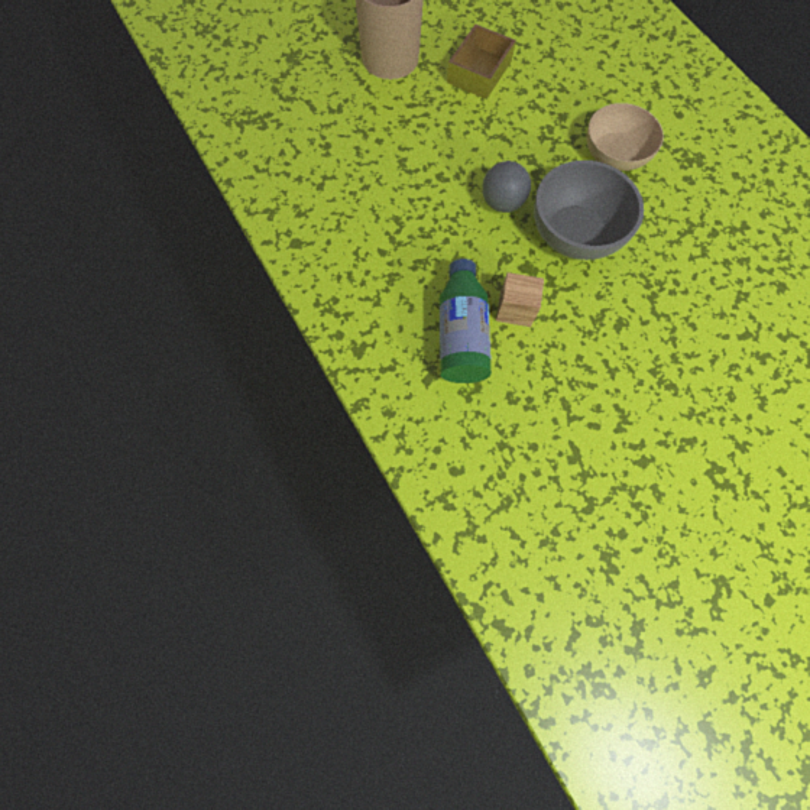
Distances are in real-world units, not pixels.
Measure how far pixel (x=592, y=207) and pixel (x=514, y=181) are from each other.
~116mm
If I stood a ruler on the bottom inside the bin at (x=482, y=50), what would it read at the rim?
~27mm
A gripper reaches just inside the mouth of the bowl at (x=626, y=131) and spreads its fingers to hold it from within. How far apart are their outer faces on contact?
~88mm
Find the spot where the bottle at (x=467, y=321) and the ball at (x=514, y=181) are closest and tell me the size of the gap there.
~86mm
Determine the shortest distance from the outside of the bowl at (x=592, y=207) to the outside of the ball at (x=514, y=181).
~9mm
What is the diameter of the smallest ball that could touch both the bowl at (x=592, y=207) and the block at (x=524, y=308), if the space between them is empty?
~51mm
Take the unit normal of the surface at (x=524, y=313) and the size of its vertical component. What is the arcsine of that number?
~1°
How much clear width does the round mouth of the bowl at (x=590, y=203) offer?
~111mm
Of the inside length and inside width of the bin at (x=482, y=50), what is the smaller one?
~52mm
